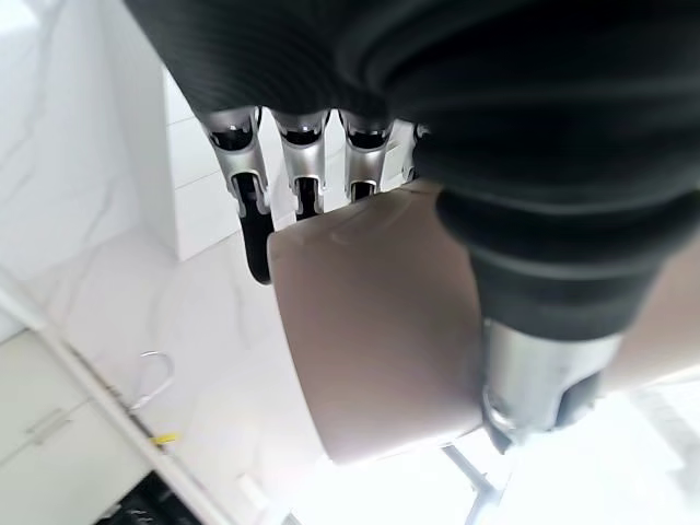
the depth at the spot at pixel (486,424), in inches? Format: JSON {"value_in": 3.6}
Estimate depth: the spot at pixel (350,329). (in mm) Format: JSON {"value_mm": 91}
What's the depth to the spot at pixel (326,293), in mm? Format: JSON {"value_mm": 95}
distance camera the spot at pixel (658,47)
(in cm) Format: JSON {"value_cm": 3.8}
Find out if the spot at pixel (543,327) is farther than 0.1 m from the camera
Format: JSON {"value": false}
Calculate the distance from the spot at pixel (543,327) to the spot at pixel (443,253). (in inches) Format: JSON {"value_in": 1.4}
